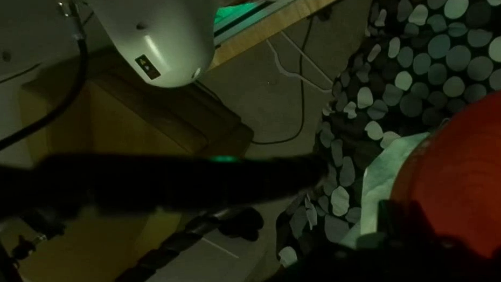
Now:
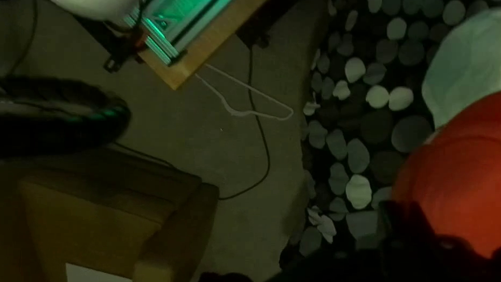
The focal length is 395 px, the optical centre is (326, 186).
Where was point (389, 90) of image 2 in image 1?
[384, 131]
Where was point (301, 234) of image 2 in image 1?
[296, 208]
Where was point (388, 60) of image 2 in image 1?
[391, 104]
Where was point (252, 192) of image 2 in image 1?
[281, 146]
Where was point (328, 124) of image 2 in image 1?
[336, 131]
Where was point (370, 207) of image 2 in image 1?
[344, 217]
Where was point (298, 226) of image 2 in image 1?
[296, 200]
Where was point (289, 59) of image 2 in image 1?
[344, 37]
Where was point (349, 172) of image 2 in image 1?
[338, 182]
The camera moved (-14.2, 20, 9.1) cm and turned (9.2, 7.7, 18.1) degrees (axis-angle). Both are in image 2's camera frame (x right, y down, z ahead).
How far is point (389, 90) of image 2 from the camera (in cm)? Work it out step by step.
Same point in image 1: (384, 131)
Lens distortion: small
Without the rotation = (384, 131) rotated by (-9.2, -7.7, -18.1) degrees = (321, 187)
Shift in y = 187 − 90 = 97 px
Pixels from centre = 187 − 186 = 1 px
Depth = (focal length × move down − pixels from centre × move ahead) ÷ shift = (395 × 20 − 1 × 9.1) ÷ 97 = (7900 − 9.1) ÷ 97 = 7890.9 ÷ 97 = 81.3 cm
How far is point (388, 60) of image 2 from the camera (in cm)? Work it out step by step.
Same point in image 1: (391, 104)
Lens distortion: small
Without the rotation = (391, 104) rotated by (-9.2, -7.7, -18.1) degrees = (319, 161)
Shift in y = 161 − 60 = 101 px
Pixels from centre = 161 − 186 = -25 px
Depth = (focal length × move down − pixels from centre × move ahead) ÷ shift = (395 × 20 − (-25) × 9.1) ÷ 101 = (7900 − (-227.5)) ÷ 101 = 8127.5 ÷ 101 = 80.5 cm
